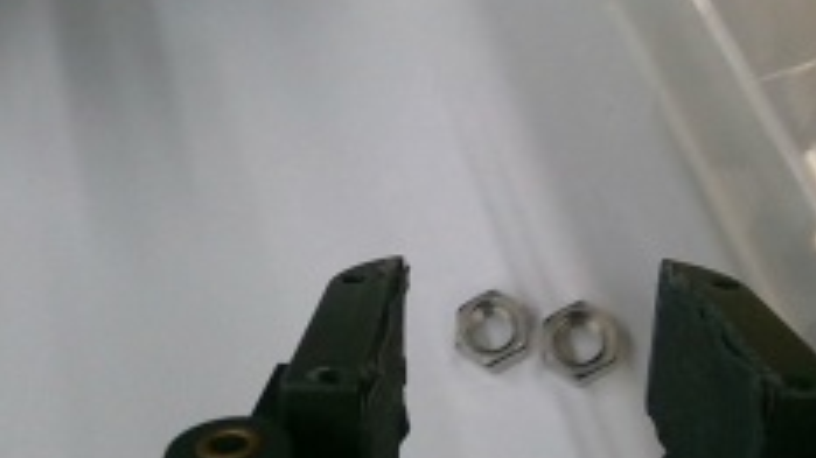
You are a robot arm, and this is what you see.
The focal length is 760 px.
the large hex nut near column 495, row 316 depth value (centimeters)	23
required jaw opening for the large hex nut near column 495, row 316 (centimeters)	2
